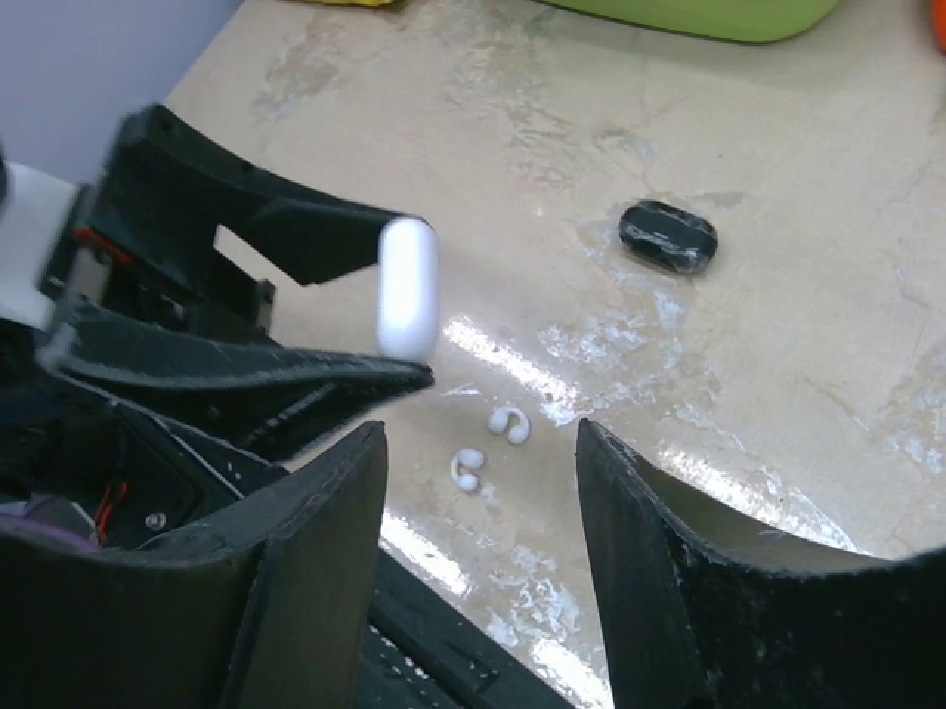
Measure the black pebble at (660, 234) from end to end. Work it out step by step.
Actual span ≈ 6.6 cm
Edges: (620, 219), (714, 255)
Apparent span = √((714 - 620)² + (255 - 219)²) = 101 px
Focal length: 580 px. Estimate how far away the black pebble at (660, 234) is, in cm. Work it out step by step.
Depth = focal length × actual span / apparent span = 580 × 6.6 / 101 = 37.9 cm
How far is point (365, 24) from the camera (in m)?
0.56
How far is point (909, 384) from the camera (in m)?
0.33
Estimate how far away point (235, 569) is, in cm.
6.1
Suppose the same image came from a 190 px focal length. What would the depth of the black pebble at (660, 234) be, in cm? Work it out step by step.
Depth = focal length × actual span / apparent span = 190 × 6.6 / 101 = 12.4 cm
